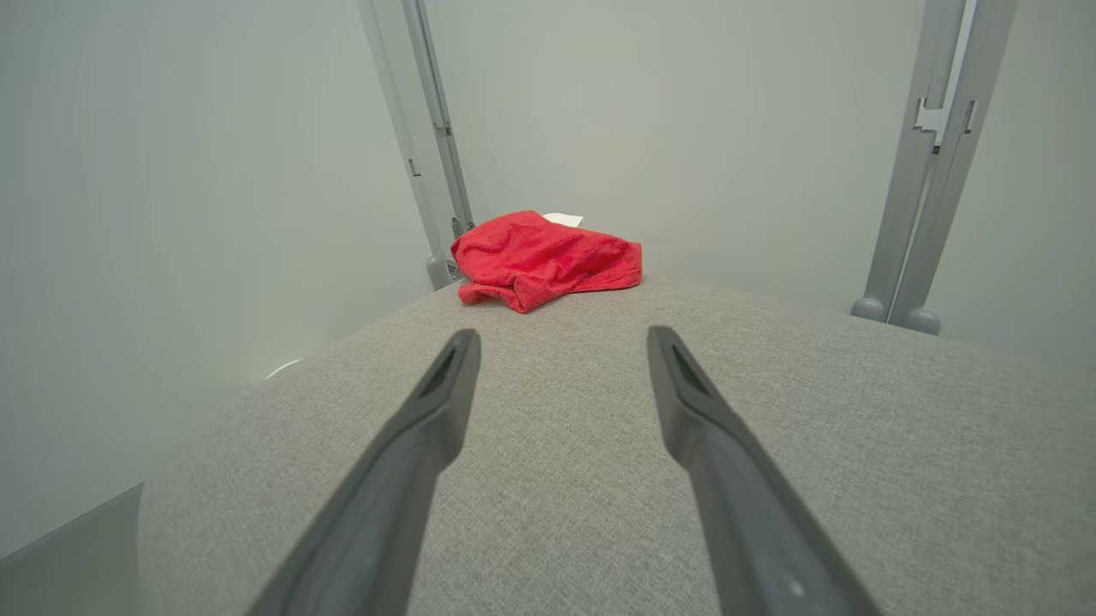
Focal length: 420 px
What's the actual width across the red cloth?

It's about 6.9 in across.

